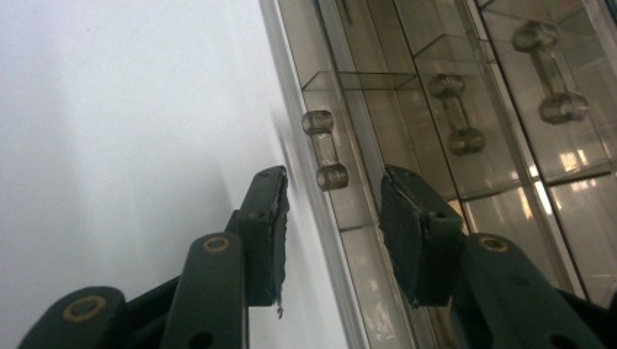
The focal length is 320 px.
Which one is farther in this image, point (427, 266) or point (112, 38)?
point (112, 38)

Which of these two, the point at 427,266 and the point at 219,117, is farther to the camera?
the point at 219,117

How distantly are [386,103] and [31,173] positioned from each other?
16.4 cm

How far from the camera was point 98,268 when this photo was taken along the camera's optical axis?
0.353ft

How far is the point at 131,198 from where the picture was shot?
0.385 feet

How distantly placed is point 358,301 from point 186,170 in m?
0.090

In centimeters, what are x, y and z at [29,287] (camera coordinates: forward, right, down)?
(9.9, -8.7, 3.6)

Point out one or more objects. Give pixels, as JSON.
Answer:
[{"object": "clear dumbbell-shaped drawer handle", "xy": [325, 149]}]

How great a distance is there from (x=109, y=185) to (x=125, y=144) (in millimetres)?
17

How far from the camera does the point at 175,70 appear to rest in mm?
136

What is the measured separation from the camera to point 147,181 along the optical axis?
0.398ft

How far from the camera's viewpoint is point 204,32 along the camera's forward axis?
0.147 metres

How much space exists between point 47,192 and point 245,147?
0.238ft

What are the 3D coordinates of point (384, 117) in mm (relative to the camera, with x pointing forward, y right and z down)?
(181, 44, -33)

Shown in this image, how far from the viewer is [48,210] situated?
0.105m

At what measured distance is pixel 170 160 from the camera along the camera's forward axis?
0.417ft

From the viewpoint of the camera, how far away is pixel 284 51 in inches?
6.40
